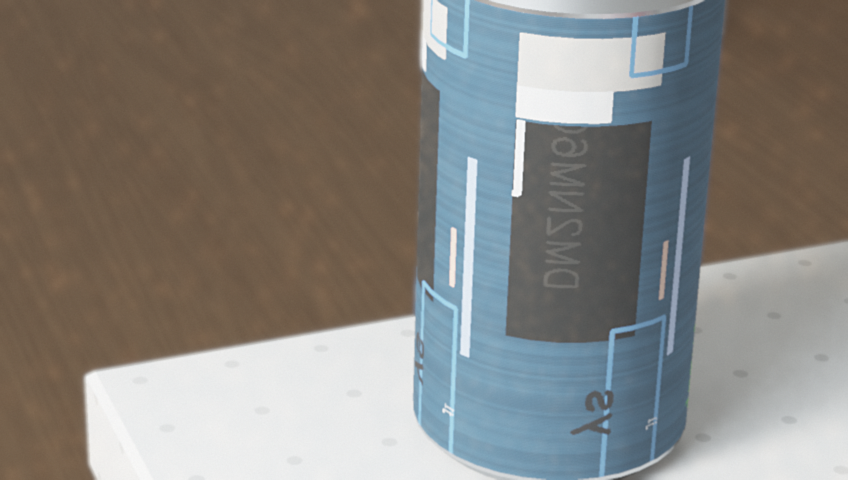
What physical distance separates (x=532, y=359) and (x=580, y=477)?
0.108ft

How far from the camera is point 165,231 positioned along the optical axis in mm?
2323

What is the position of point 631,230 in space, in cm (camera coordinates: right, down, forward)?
(4.5, -0.2, 47.1)

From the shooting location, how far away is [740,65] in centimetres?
278.7

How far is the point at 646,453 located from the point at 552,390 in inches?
1.26

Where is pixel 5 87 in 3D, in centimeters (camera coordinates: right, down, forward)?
(-51.1, -18.6, 266.1)

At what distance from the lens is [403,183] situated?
2.445 metres

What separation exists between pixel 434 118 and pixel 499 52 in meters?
0.029

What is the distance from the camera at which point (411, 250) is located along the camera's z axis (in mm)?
2298

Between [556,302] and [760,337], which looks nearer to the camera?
[556,302]

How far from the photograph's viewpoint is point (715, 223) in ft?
7.792

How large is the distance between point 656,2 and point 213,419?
6.11 inches

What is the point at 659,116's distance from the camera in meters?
0.461

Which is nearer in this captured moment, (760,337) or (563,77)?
(563,77)

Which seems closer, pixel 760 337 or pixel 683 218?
pixel 683 218

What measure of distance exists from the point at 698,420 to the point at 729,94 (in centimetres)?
220.3

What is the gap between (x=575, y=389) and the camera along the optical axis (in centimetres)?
48.6

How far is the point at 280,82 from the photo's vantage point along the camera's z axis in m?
2.698

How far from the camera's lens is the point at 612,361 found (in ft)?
1.590

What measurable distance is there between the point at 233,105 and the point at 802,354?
2.103 m

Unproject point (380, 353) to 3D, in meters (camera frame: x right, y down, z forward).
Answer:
(-0.011, 0.029, 0.556)
